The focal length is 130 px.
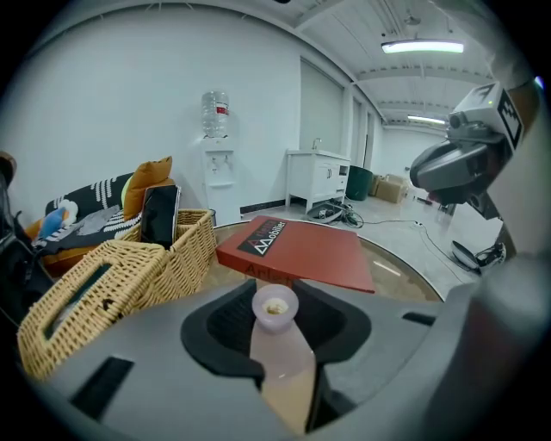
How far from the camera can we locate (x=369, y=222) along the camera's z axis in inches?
58.45

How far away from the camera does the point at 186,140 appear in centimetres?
97.8

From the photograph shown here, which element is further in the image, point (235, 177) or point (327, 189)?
point (327, 189)

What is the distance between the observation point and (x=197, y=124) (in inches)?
38.42

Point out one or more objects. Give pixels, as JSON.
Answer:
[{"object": "small translucent container", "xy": [275, 307]}]

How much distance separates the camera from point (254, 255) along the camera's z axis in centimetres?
20.5

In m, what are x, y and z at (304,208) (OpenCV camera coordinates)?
(0.427, -0.168, 1.883)

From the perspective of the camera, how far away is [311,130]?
1.91 m

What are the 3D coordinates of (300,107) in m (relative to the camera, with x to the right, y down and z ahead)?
(0.396, -1.748, 1.630)

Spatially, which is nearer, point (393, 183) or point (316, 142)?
point (316, 142)

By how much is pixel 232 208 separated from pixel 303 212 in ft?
3.06

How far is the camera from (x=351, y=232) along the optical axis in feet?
0.89

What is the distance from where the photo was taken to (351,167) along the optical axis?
2.12m

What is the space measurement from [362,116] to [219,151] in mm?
4206

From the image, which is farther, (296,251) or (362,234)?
(362,234)

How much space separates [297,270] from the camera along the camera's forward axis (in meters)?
0.18

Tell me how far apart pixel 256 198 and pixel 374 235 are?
1.45 metres

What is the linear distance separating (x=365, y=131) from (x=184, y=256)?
4624 millimetres
